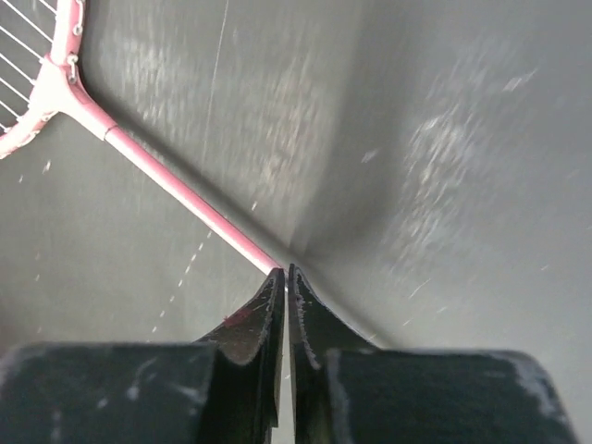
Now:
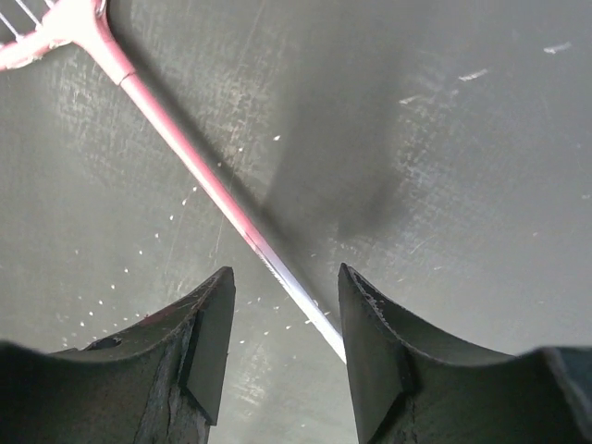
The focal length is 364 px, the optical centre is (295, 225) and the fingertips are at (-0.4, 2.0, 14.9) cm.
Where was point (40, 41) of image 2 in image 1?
[34, 116]
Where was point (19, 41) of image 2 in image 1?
[20, 120]
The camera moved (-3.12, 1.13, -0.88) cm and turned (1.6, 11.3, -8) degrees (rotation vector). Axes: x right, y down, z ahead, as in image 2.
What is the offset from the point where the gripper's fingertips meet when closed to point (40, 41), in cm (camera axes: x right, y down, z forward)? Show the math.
In image 1: (34, 116)
Lens distortion: small
Corrected for the turn = (34, 116) rotated by (-1.6, -11.3, 8) degrees = (-69, 62)
Parallax in x = -69 - 40 = -109 px
Pixels from centre = -69 - 295 = -364 px
Depth = (focal length * move right - pixels from centre * move ahead) / parallax = (364 * (-3.12) - (-364) * (-0.88)) / (-109) = (-1135.68 - 320.32) / (-109) = -1456 / (-109) = 13.4 cm
Right of the camera ~ -9.6 cm
Down from the camera ~ -6.9 cm
Offset = (right, down, depth) - fingertips = (-9.6, -6.9, 13.4) - (-0.4, 2.0, 14.9) = (-9.2, -8.9, -1.5) cm
Is that point where the fingertips would close? no
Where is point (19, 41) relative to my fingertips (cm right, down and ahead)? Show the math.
In image 1: (20, 120)
Lens distortion: small
Corrected for the turn = (20, 120) rotated by (-1.6, -11.3, 8) degrees = (-89, 62)
Parallax in x = -89 - 19 = -108 px
Pixels from centre = -89 - 295 = -384 px
Depth = (focal length * move right - pixels from centre * move ahead) / parallax = (364 * (-3.12) - (-384) * (-0.88)) / (-108) = (-1135.68 - 337.92) / (-108) = -1473.6 / (-108) = 13.6 cm
Right of the camera = (x - centre x) * depth / focal length = (19 - 295) * 13.6 / 364 = -10.3 cm
Down from the camera = (y - centre y) * depth / focal length = (41 - 225) * 13.6 / 364 = -6.9 cm
Offset = (right, down, depth) - fingertips = (-10.3, -6.9, 13.6) - (-0.4, 2.0, 14.9) = (-9.9, -8.9, -1.3) cm
Is that point where the fingertips would close? no
